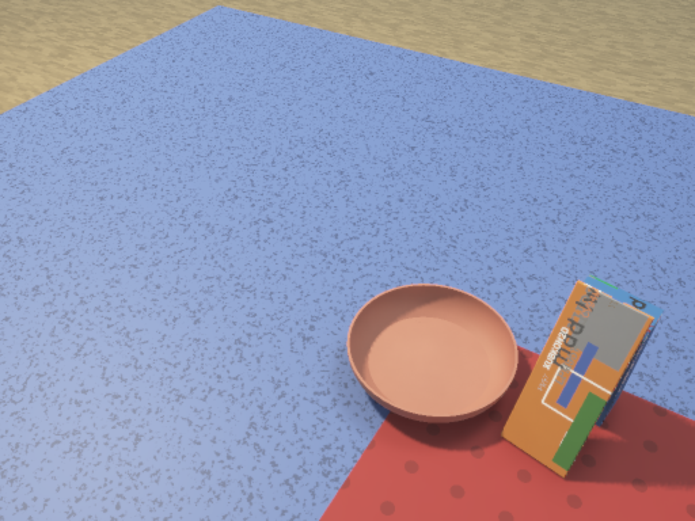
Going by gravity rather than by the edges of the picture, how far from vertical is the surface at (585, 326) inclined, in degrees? 28
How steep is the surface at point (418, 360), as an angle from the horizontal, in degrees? 0
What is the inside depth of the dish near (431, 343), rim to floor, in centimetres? 2
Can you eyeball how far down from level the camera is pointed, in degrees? 43
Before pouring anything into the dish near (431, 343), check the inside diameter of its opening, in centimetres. 11
